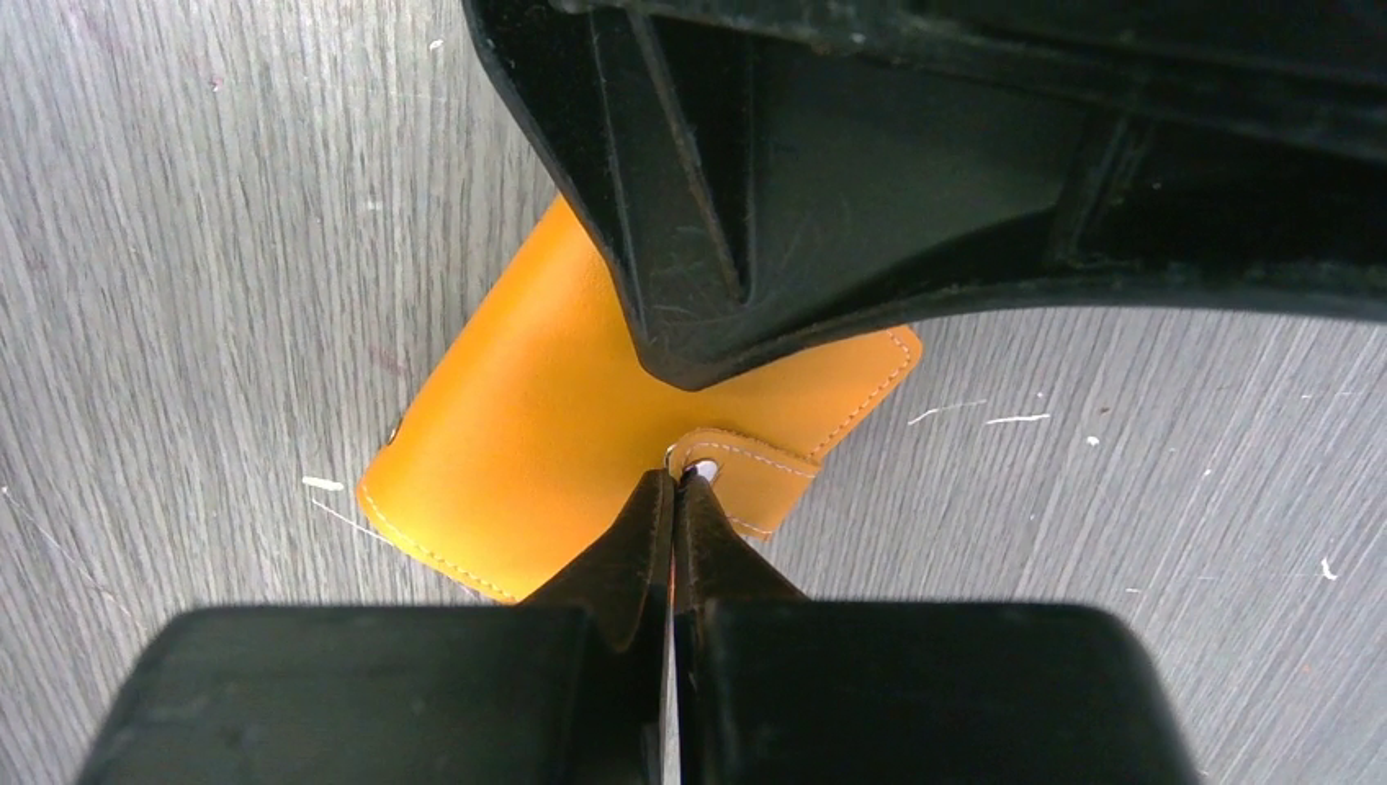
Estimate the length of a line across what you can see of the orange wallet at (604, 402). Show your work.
Actual size ≈ 7.9 cm
Opposite edges: (477, 312), (777, 525)
Size in the image = √((777 − 477)² + (525 − 312)²) = 368 px
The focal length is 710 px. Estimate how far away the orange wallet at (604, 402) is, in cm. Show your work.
Distance from the camera = focal length × actual size / size in the image = 710 × 7.9 / 368 = 15.2 cm
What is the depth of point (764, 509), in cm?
15.8
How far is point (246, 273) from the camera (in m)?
0.14
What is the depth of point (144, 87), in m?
0.12
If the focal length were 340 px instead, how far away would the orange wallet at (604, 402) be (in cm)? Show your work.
Distance from the camera = focal length × actual size / size in the image = 340 × 7.9 / 368 = 7.3 cm
